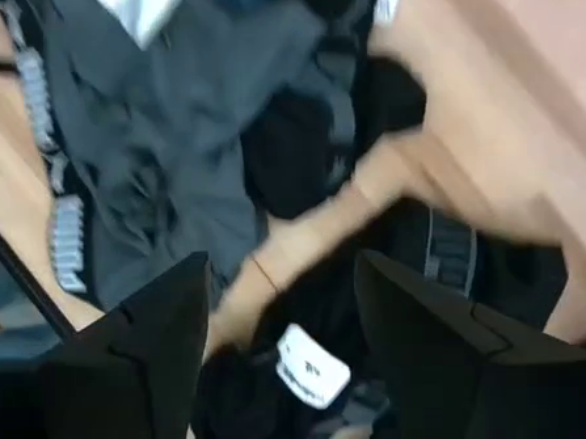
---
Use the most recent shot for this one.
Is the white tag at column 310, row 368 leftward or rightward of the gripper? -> Right
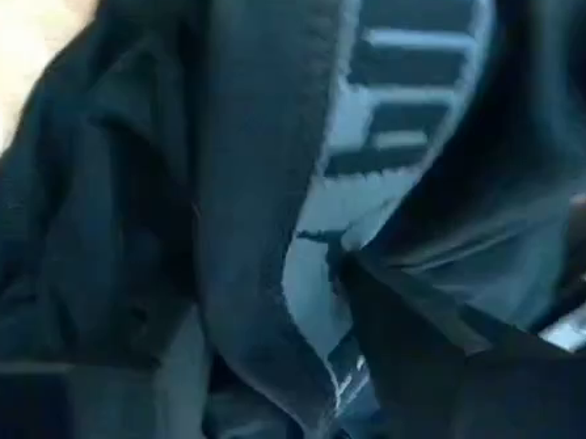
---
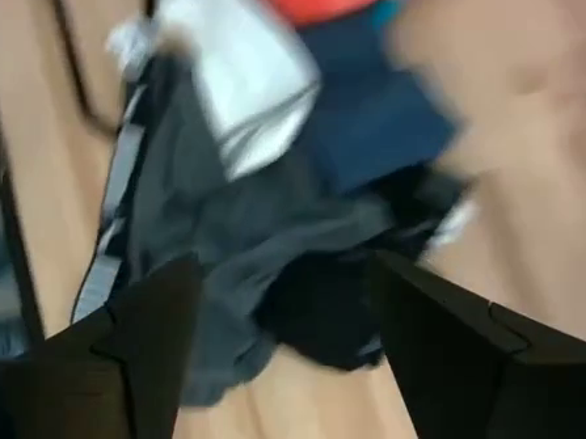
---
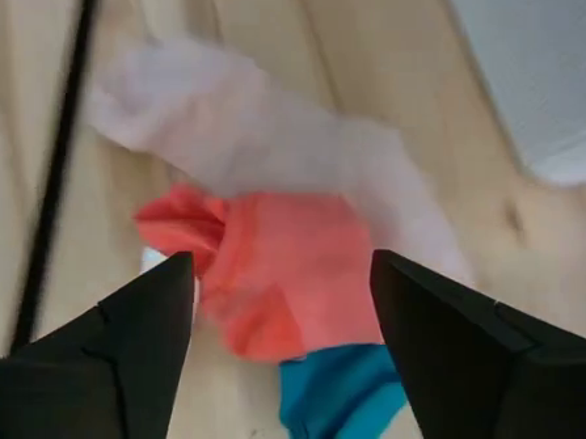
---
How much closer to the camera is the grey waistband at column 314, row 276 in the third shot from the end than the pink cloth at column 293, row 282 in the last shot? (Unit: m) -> 0.117 metres
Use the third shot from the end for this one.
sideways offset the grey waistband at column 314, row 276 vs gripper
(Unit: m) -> Right by 0.003 metres
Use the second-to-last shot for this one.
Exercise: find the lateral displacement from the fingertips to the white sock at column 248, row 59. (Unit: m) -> Left by 0.013 metres
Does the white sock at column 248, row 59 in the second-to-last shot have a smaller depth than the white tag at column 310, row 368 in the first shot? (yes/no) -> No
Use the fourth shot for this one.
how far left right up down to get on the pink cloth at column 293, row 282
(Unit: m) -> Right by 0.010 metres and down by 0.054 metres
